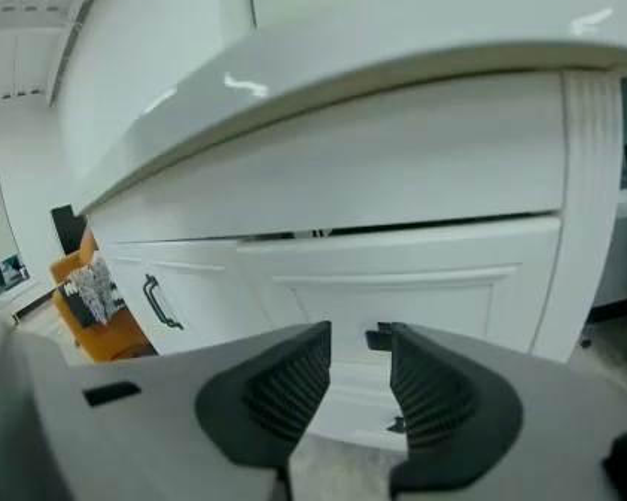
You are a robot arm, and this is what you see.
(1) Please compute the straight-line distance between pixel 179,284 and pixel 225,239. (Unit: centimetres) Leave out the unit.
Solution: 18.3
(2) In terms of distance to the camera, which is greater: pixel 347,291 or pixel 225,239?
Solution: pixel 225,239
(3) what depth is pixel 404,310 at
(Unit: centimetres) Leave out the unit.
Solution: 18.7
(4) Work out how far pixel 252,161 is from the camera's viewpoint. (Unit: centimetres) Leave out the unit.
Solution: 18.5
